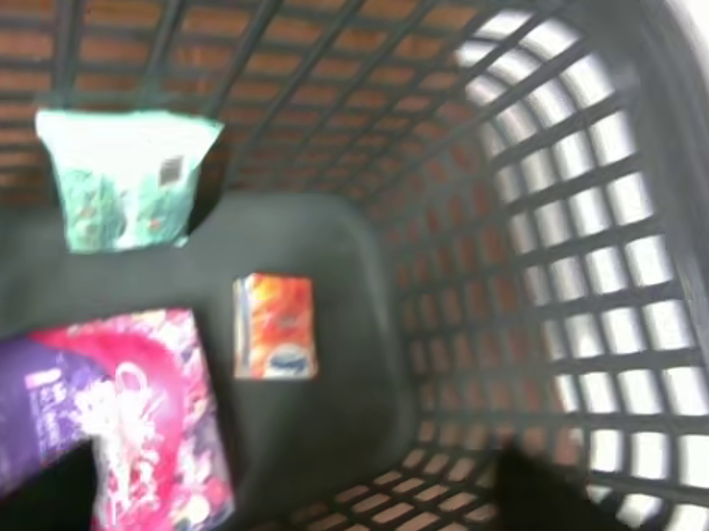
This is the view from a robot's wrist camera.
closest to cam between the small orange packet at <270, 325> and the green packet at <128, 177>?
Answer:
The green packet, by the look of it.
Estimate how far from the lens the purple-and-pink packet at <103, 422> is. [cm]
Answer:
Depth: 26.3 cm.
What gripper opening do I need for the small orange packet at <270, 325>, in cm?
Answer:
Close to 5.7 cm.
